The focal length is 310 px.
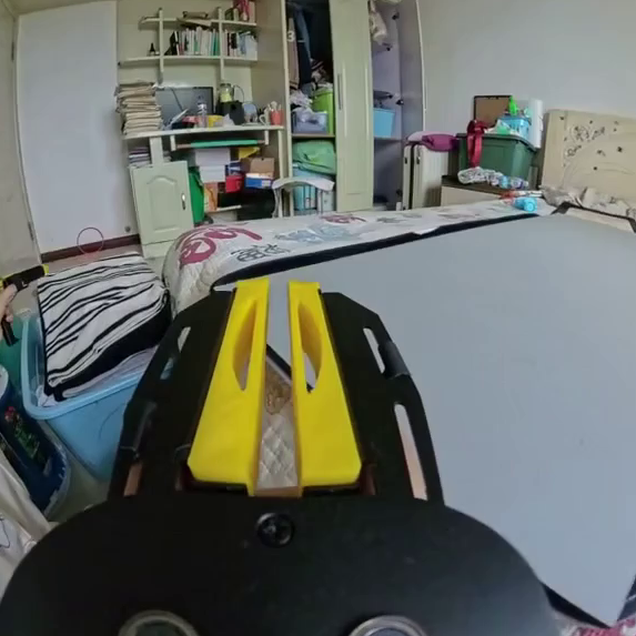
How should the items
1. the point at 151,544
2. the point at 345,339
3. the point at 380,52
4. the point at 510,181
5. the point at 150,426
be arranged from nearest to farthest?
the point at 151,544 < the point at 150,426 < the point at 345,339 < the point at 510,181 < the point at 380,52

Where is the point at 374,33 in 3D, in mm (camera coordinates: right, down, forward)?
(568, -2399, 1998)

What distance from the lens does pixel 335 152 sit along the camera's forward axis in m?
2.229

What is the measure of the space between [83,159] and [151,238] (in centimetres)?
84.2

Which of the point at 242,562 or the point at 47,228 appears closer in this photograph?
the point at 242,562

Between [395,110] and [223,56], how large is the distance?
1546 mm

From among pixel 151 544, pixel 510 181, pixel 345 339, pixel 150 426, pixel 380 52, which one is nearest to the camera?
pixel 151 544

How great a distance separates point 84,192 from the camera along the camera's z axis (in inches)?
67.92

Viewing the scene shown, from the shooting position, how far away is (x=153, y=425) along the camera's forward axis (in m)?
0.066

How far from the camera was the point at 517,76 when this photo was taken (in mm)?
1553

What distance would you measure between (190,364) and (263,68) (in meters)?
2.536

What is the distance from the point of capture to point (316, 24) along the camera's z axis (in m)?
1.741

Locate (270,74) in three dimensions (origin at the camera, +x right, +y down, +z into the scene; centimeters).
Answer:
(-29.8, -171.4, 179.4)

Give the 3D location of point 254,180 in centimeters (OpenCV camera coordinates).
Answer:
(-44.1, -98.0, 206.9)

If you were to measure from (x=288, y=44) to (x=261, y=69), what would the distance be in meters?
0.295

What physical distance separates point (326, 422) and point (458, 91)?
2.784 metres

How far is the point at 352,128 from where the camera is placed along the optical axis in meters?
2.187

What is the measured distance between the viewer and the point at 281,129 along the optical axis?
6.239 feet

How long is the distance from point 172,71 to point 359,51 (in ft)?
4.755

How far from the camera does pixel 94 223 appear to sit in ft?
6.129

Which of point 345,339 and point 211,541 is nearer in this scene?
point 211,541

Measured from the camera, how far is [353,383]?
3.22 inches
